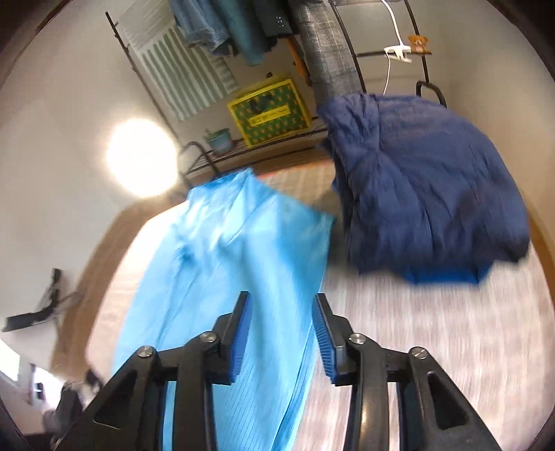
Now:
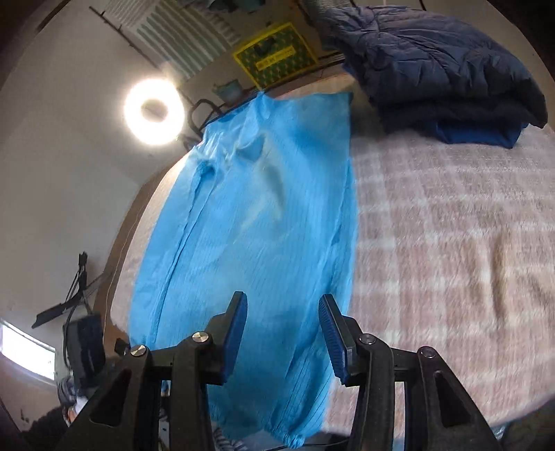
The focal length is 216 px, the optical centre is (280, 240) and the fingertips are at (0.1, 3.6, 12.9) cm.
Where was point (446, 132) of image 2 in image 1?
[416, 272]
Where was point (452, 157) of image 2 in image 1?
[413, 309]
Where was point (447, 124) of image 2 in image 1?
[419, 266]
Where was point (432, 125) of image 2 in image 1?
[404, 267]
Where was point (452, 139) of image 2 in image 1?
[419, 279]
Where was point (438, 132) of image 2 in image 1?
[408, 274]
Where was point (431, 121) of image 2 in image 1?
[404, 265]
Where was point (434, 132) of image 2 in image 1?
[404, 273]
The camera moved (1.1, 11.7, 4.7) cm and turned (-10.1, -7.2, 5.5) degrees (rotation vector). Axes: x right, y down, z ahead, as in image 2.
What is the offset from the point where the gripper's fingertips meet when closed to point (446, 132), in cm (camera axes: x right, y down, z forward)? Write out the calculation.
Match in image 1: (416, 272)
Lens distortion: too large to triangulate
Depth ≈ 16.5 cm
Right of the camera ≈ 18.9 cm
Down from the camera ≈ -12.3 cm
Offset = (right, down, depth) - fingertips = (18.9, -12.3, 16.5) - (0.1, 3.6, 12.9) = (18.8, -15.9, 3.6) cm
Is that point where the fingertips would close? no
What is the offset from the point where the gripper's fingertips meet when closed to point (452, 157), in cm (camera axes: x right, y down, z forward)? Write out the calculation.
Match in image 1: (413, 309)
Lens distortion: too large to triangulate
Depth ≈ 16.3 cm
Right of the camera ≈ 18.5 cm
Down from the camera ≈ -8.9 cm
Offset = (right, down, depth) - fingertips = (18.5, -8.9, 16.3) - (0.1, 3.6, 12.9) = (18.4, -12.5, 3.4) cm
Is that point where the fingertips would close? no
